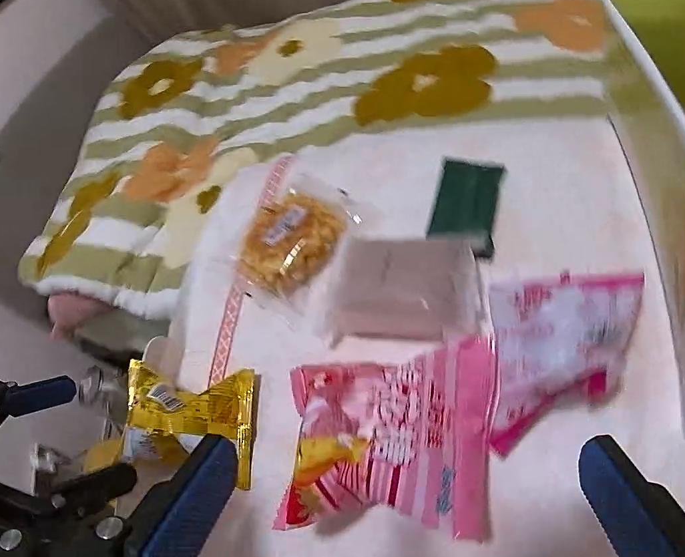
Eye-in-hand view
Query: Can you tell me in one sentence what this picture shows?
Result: Several packets, including pink, gold, clear and dark green ones, are spread out on a white surface in front of a gripper.
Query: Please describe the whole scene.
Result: A handful of wrapped items lie on a white cloth with a reddish patterned stripe, and a green-and-white striped cover with large flowers is bunched up behind them. Dark gripper parts with blue tips reach in from the bottom of the view.
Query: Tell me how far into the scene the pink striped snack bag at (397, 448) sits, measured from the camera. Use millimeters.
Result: 183 millimetres
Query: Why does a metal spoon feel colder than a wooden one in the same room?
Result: Metal conducts heat away from your hand faster than wood does.
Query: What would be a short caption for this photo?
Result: Packaged snacks on a white cloth
